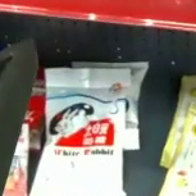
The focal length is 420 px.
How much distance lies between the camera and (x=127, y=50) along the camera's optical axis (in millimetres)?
760

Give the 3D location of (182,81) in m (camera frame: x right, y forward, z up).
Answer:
(0.153, 0.739, 0.028)

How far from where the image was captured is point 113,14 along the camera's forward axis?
0.282 meters

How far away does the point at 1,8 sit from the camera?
307mm

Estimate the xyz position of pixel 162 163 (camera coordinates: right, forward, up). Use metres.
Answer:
(0.101, 0.646, -0.100)

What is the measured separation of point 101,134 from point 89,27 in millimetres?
203

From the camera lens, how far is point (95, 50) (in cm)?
78.4

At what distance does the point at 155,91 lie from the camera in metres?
0.750

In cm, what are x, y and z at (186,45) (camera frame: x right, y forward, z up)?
(15.4, 71.0, 8.9)

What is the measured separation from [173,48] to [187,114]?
0.125 meters

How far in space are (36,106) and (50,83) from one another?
1.71 inches

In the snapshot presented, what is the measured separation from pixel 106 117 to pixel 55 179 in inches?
4.67

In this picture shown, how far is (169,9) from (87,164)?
0.407 meters

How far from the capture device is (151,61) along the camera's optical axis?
29.90 inches

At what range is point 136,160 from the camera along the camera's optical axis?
26.00 inches

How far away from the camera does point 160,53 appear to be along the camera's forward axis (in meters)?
0.740

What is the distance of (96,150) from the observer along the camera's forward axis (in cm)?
64.7
